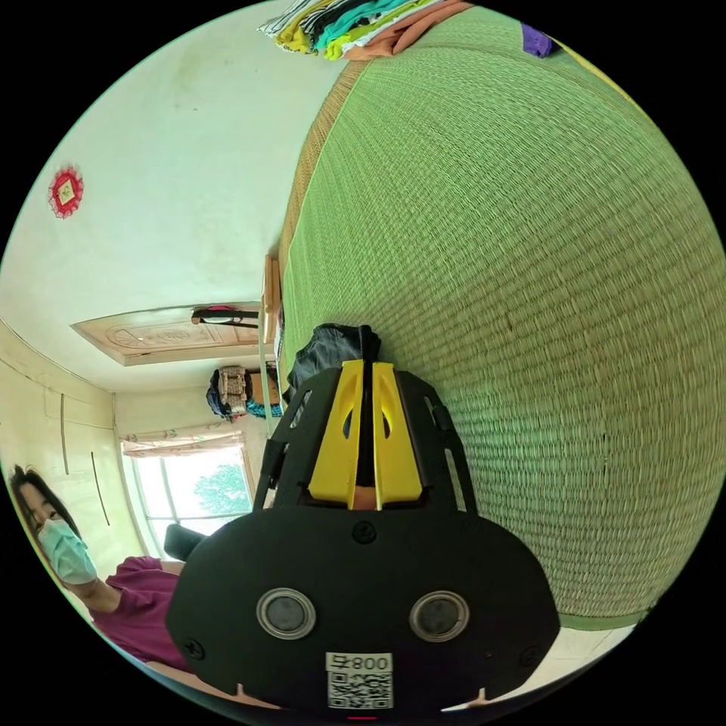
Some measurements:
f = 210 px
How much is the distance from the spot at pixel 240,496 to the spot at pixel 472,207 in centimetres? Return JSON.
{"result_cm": 394.7}

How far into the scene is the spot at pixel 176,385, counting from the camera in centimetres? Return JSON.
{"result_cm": 232.5}

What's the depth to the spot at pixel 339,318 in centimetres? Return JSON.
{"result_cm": 31.7}

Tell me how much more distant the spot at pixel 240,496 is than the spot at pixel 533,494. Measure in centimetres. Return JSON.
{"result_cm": 258.7}

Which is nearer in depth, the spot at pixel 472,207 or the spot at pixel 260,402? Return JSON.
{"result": "spot at pixel 472,207"}

